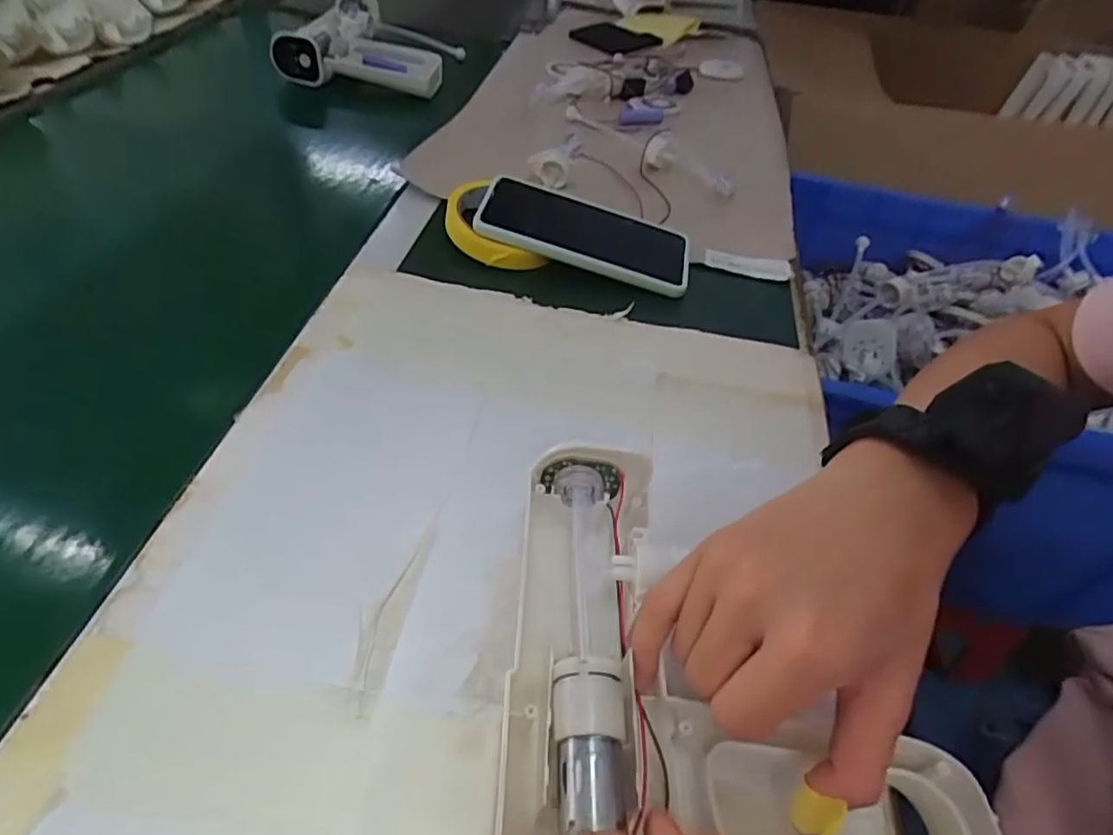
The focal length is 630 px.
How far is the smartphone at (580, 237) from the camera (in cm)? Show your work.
Edges: (482, 201), (688, 270)
Real size across the line of sight ≈ 17.3 cm
Size in pixels = √((688 − 482)² + (270 − 201)²) = 217 px
Distance from the camera = focal length × real size ÷ size in pixels = 630 × 17.3 ÷ 217 = 50.2 cm
